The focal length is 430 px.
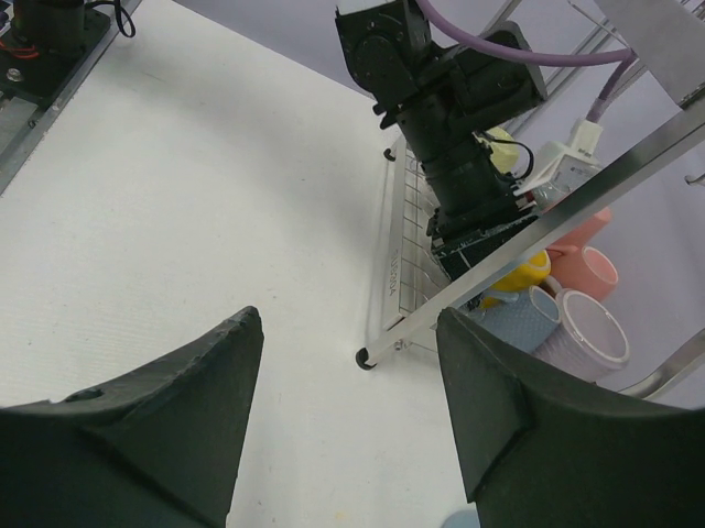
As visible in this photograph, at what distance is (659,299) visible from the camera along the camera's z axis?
56.3 centimetres

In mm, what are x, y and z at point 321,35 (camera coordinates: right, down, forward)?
(-61, -425, 781)

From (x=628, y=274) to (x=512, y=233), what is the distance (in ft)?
1.134

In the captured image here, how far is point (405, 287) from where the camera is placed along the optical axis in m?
0.478

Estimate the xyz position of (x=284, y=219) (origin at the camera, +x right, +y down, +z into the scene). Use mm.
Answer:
(-83, -57, 515)

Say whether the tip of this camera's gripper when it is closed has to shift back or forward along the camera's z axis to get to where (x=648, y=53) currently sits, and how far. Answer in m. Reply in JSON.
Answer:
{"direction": "forward", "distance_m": 0.110}

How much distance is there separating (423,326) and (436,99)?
0.633ft

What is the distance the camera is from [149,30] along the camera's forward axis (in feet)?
1.934

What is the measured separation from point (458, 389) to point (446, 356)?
0.056 feet

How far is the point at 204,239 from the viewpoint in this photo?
44.3cm

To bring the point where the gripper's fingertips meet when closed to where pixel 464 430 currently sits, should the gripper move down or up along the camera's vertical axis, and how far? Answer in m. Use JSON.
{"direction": "down", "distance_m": 0.027}

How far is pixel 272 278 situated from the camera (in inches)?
18.01

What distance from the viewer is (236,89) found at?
0.610 metres

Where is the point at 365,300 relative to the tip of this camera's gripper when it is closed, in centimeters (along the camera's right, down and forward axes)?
(1.4, 2.2, 35.6)

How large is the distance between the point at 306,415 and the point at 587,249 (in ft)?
1.279

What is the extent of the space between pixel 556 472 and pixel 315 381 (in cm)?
36.5

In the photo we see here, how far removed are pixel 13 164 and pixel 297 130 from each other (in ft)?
1.141

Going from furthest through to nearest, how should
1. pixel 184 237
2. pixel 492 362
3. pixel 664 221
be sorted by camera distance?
1. pixel 664 221
2. pixel 184 237
3. pixel 492 362

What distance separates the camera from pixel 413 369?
1.587 feet

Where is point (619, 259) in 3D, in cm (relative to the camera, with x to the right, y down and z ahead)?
(39.4, -1.2, 63.0)

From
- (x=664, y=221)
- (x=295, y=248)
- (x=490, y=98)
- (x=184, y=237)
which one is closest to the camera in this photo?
(x=490, y=98)

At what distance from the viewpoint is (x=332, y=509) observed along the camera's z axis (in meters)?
0.355

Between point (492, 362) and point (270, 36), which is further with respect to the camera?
point (270, 36)

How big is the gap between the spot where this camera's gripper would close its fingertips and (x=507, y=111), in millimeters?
262

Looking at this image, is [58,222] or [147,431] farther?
[58,222]

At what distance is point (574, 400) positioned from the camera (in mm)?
72
